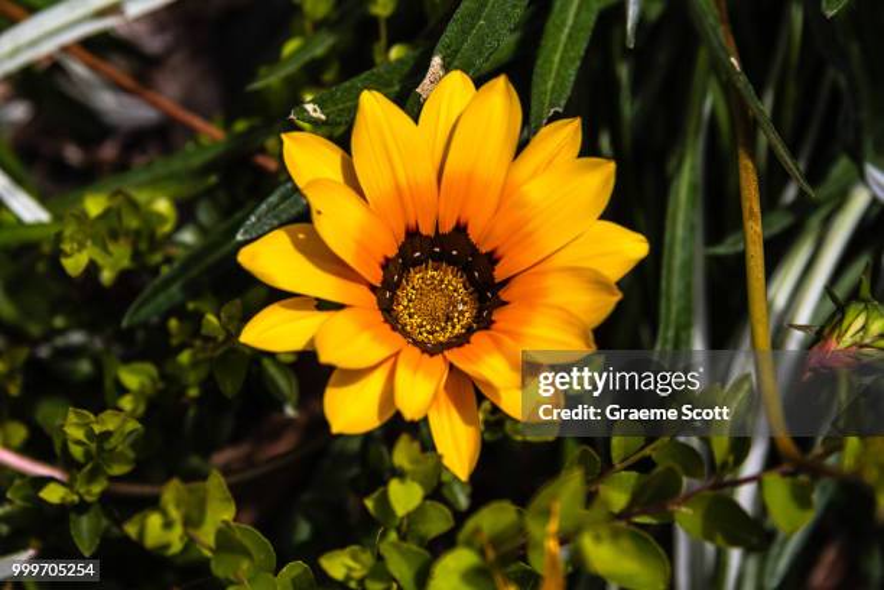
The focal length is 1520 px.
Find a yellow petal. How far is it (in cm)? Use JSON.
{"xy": [480, 156], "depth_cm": 28.1}
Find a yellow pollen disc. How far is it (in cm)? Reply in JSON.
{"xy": [434, 304], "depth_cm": 30.8}
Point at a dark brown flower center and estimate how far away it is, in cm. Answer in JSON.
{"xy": [438, 291], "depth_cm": 30.7}
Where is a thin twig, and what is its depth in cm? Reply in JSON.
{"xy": [753, 477], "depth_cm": 26.5}
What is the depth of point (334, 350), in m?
0.261
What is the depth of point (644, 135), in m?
0.381
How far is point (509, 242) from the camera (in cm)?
28.7
